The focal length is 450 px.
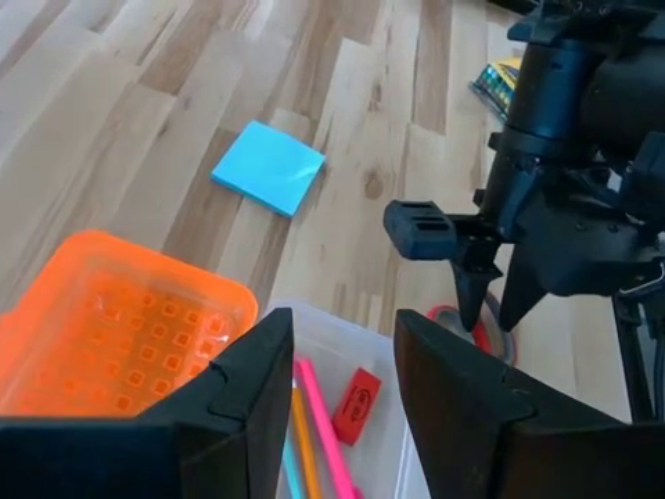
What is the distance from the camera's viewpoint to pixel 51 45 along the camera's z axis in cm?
39.7

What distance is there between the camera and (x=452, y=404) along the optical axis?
0.247ft

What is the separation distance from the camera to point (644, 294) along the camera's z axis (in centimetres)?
42.0

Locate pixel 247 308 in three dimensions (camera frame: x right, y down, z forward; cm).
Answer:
(-6.0, 4.1, 31.4)

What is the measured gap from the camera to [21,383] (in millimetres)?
262

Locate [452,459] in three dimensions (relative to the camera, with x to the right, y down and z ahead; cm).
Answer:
(2.0, 3.5, 7.6)

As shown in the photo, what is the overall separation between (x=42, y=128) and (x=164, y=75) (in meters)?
0.121

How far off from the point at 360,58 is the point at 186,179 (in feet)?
0.873

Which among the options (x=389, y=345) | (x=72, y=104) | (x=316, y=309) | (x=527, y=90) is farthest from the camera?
(x=72, y=104)

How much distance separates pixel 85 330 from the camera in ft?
0.942

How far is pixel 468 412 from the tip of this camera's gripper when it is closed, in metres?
0.043

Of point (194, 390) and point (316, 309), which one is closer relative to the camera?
point (194, 390)

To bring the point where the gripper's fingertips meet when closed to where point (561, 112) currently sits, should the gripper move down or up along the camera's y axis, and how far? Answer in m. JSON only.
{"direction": "up", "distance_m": 0.098}

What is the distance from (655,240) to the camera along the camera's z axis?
0.269 metres

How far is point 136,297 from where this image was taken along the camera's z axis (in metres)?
0.308

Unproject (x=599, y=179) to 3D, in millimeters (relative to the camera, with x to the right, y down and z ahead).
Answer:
(159, -42, 274)

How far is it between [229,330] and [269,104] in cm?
23.5

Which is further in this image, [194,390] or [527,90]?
[527,90]

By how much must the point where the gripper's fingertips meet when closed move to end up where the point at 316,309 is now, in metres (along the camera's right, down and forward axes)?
(-0.017, 0.026, 0.236)

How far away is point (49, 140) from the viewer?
1.150 feet

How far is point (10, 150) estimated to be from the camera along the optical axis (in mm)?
337

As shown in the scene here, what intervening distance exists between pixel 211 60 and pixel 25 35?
16.7cm

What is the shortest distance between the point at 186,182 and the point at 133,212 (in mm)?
51

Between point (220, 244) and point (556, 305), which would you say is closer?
point (220, 244)

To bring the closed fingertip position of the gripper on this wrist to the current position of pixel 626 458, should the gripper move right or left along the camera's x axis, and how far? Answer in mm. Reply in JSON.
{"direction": "right", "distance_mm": 22}

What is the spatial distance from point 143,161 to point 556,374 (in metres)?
0.389

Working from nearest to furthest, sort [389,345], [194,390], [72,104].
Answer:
1. [194,390]
2. [389,345]
3. [72,104]
